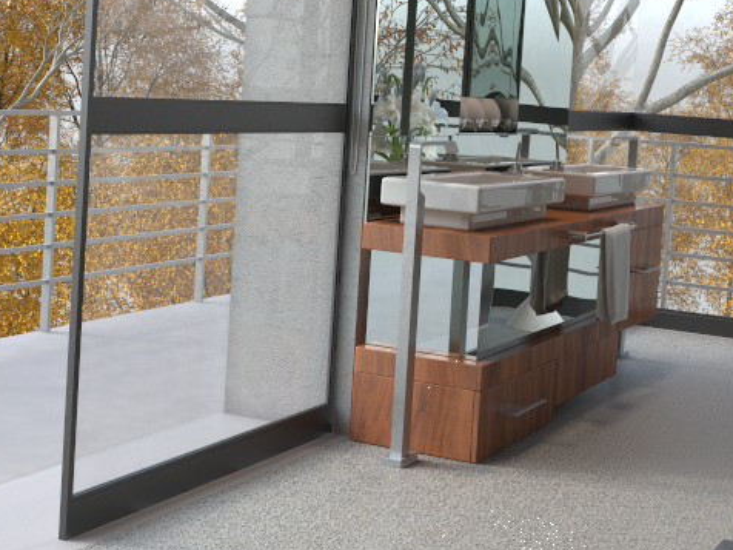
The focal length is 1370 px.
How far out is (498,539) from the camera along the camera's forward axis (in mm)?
3598

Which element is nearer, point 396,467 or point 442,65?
point 396,467

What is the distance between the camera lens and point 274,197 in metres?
6.72

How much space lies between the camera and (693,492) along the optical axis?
161 inches

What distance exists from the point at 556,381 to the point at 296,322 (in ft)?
6.76

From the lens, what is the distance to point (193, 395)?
6.93 m

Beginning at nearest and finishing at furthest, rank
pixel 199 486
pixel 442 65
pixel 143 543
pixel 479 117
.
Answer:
pixel 143 543
pixel 199 486
pixel 442 65
pixel 479 117

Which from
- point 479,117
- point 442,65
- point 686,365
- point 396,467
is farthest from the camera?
point 686,365

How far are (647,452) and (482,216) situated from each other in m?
0.96

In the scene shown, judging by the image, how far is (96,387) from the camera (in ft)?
23.1

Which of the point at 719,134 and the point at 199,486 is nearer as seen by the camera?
the point at 199,486

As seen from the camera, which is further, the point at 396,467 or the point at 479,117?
the point at 479,117

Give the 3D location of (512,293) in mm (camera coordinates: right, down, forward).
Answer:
(481, 61, 4513)

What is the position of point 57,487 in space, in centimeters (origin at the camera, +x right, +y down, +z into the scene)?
(-83, 57, 390)

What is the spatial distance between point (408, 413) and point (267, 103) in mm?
1042

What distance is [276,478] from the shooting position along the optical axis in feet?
13.3

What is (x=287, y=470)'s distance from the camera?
4143mm

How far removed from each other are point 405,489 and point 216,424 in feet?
9.17

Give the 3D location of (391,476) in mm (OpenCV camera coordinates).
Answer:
(80, 592, 4121)

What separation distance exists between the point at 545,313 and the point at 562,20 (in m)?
1.57

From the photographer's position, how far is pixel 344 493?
394 centimetres

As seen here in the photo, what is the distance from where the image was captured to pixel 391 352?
4395 mm

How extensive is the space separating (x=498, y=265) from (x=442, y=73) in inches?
31.3
